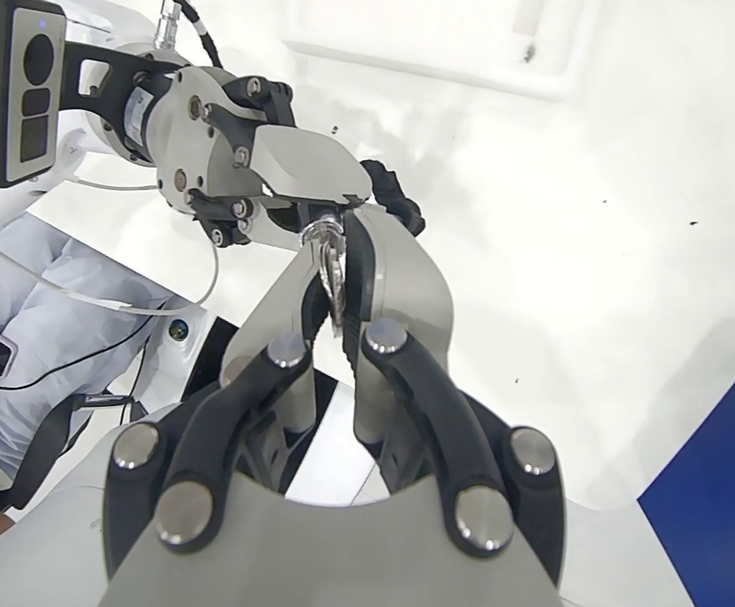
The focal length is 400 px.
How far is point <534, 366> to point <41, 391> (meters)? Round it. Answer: Approx. 0.80 m
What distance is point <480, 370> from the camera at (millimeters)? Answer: Approx. 506 mm
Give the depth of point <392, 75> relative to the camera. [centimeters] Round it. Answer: Approx. 41 cm
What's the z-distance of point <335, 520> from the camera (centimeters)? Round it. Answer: Approx. 6 cm
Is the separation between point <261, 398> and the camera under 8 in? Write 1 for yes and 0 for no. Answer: 1
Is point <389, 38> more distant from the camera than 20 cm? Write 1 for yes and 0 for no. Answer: 1
